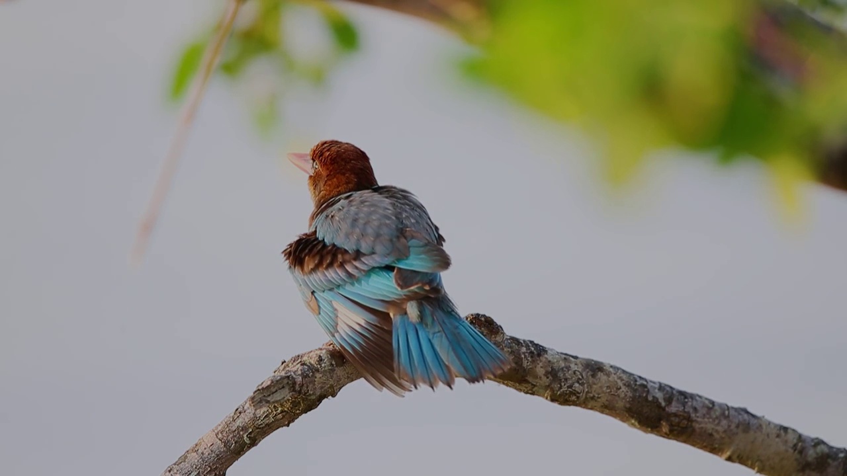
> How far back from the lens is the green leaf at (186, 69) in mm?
911
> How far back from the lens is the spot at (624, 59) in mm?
546
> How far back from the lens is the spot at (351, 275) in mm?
873
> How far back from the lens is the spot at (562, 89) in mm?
542
